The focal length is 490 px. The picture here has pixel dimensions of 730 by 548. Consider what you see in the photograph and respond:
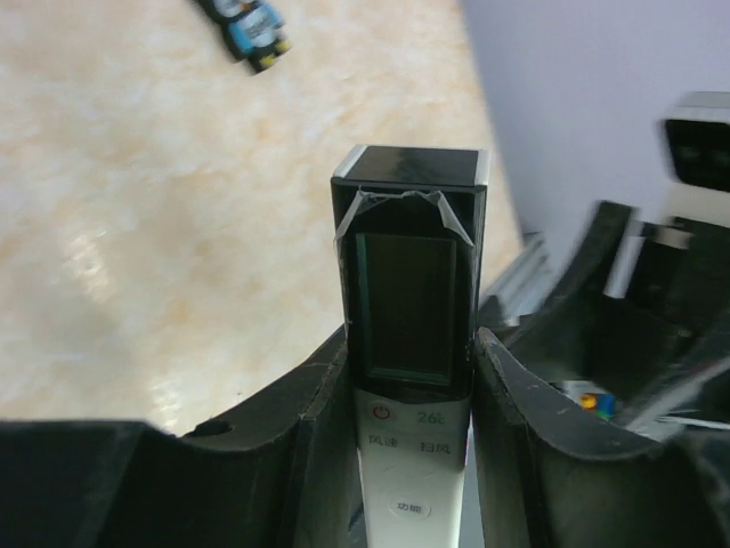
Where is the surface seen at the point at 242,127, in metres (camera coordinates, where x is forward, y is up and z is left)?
(0.396, 0.115, 0.095)

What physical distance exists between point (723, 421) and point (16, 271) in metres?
0.355

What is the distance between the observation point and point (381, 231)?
99mm

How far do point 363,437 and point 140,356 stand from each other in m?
0.241

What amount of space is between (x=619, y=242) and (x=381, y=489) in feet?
0.608

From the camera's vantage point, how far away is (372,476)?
0.137 m

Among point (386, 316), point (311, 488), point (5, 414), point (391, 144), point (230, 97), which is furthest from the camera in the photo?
point (391, 144)

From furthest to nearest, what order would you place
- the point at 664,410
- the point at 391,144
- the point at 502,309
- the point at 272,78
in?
the point at 502,309, the point at 391,144, the point at 272,78, the point at 664,410

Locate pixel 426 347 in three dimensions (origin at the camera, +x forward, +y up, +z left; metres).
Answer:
(0.111, -0.017, -0.014)

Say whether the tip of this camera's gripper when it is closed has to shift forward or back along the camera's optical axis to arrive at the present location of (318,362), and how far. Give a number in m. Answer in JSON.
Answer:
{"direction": "back", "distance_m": 0.038}

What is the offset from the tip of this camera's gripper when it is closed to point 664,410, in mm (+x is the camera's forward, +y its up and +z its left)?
(33, -34, -102)

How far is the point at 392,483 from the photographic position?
0.137 m

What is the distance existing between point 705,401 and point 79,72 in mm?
378

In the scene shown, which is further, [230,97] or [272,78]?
[272,78]

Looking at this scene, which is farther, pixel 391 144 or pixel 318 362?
pixel 391 144

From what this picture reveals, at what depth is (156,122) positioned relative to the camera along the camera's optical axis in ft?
1.131

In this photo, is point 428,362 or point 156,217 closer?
point 428,362

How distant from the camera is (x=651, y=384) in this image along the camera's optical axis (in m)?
0.185

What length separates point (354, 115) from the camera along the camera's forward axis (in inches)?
19.59

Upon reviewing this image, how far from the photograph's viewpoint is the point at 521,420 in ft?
0.253

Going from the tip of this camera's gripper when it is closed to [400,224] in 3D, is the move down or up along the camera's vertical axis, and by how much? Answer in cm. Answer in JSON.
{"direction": "up", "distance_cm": 2.9}

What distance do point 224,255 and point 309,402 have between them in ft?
0.997

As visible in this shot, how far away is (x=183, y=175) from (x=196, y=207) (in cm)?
2.3

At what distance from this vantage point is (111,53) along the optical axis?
1.072ft

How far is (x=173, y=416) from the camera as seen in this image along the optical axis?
1.108ft

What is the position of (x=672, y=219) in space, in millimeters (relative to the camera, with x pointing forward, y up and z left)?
(238, 28, -158)

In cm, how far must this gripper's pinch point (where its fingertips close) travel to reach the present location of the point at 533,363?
12.1
